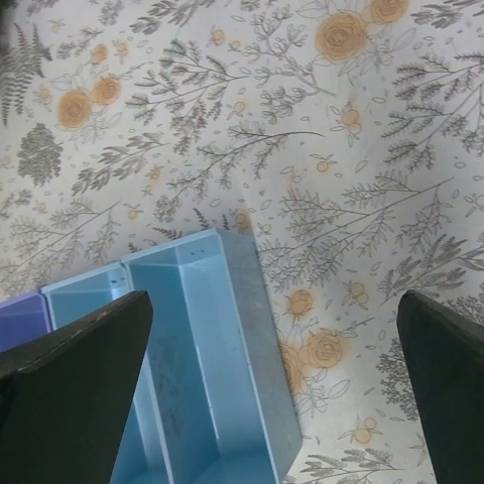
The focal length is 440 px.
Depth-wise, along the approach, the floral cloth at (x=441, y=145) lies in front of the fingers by 17.3 centimetres.
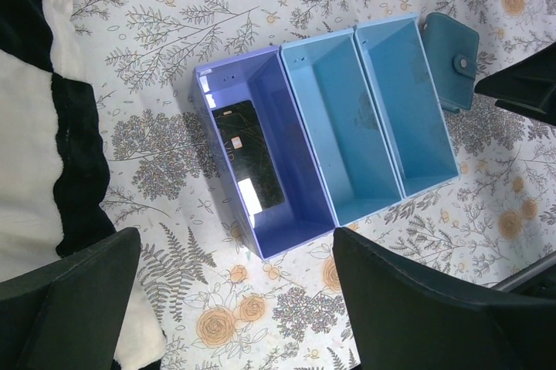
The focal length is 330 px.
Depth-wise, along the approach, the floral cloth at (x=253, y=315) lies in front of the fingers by 4.0 centimetres.
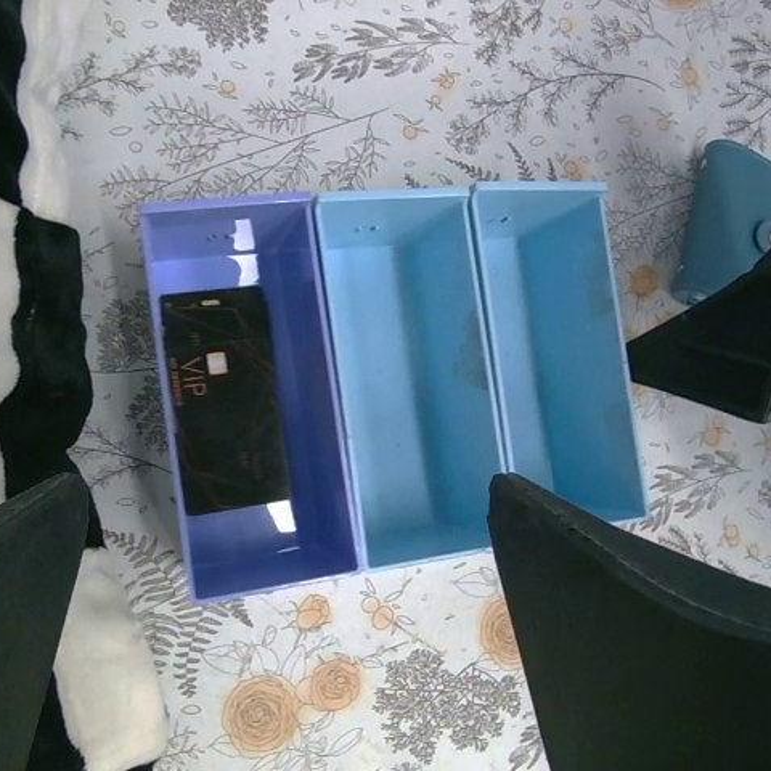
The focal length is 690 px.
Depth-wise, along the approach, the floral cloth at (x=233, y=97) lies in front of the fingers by 28.7 centimetres.
